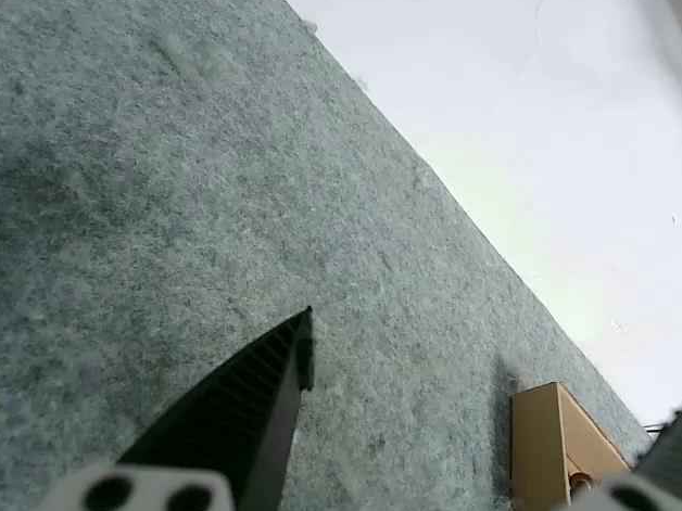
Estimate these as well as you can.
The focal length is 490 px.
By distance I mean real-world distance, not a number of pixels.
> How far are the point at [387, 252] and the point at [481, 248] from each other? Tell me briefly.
Around 0.182 m.
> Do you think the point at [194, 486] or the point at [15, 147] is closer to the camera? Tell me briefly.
Going with the point at [194, 486].
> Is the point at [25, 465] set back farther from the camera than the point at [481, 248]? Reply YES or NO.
NO
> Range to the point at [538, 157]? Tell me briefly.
0.473 m from the camera.
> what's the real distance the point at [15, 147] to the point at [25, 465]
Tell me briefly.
About 0.119 m apart.
